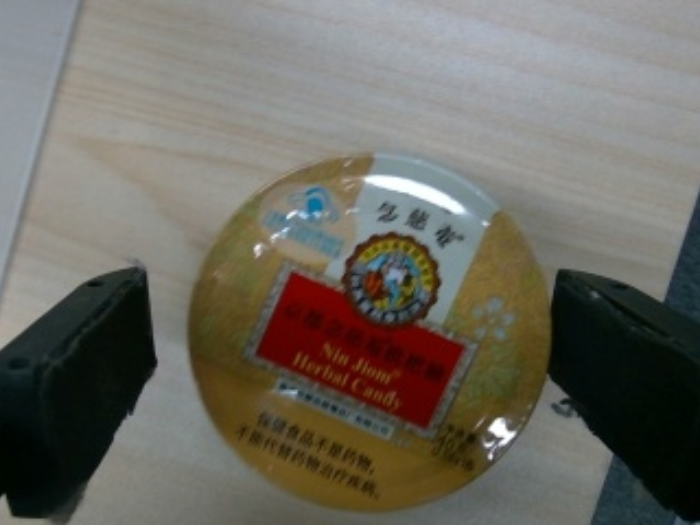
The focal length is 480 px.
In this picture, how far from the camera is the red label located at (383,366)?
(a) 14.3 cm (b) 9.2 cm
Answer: b
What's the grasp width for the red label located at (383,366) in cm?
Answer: 1.5 cm
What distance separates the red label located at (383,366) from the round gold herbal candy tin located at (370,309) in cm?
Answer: 1.1 cm
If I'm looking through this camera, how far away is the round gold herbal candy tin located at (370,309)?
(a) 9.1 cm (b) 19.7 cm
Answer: a
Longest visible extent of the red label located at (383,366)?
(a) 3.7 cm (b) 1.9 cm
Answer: a
